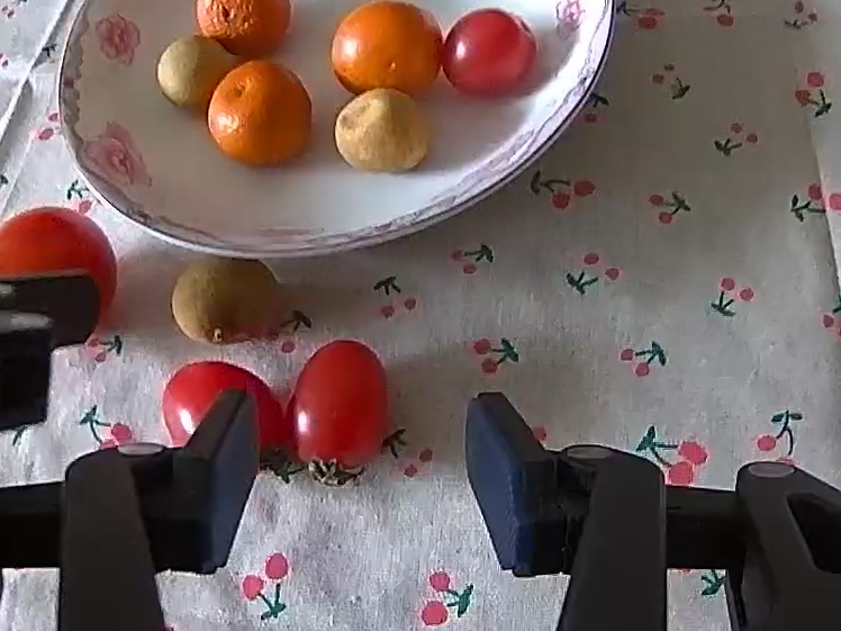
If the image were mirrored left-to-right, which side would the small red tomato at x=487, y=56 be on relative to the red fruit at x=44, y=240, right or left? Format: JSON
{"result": "left"}

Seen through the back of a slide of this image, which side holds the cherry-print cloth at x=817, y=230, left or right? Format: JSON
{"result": "left"}

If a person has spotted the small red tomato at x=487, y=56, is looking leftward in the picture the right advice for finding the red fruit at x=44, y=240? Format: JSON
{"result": "yes"}

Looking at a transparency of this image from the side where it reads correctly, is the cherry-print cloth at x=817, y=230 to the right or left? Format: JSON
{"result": "right"}

